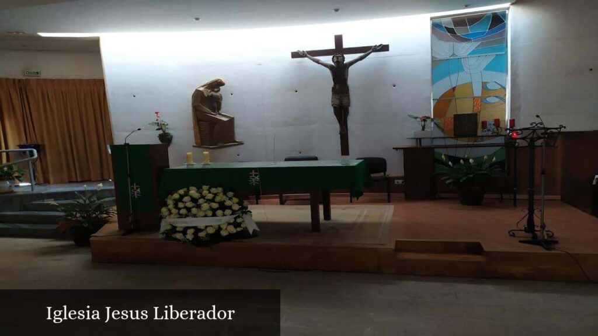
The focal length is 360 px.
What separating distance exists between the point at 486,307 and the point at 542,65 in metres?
4.28

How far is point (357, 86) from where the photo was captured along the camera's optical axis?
6.09 metres

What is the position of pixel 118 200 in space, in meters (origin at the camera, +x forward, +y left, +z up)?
(3.94, 2.00, -0.37)

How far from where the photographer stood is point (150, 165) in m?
3.83

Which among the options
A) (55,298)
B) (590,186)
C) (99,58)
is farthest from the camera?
(99,58)

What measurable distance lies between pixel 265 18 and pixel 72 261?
4.23m

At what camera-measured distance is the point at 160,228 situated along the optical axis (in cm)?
377

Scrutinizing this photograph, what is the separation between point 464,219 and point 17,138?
8.35m

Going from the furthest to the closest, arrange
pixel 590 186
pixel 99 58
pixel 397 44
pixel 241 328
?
pixel 99 58
pixel 397 44
pixel 590 186
pixel 241 328

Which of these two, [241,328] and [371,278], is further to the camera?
[371,278]

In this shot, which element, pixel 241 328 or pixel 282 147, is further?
pixel 282 147

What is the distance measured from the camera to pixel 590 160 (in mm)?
4684

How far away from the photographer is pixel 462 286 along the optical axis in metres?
2.82

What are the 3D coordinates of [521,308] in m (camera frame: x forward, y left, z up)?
(2.43, -1.52, -0.96)

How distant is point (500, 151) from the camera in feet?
17.9

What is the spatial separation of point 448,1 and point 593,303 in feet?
13.7

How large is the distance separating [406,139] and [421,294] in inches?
143

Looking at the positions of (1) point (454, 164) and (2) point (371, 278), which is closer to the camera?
(2) point (371, 278)

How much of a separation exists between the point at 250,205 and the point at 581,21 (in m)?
5.33

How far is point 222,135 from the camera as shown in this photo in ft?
21.2

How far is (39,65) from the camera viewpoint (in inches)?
291

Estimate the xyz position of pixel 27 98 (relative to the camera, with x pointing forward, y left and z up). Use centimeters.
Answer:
(730, 558, 143)

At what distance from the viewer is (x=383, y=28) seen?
5.87 meters
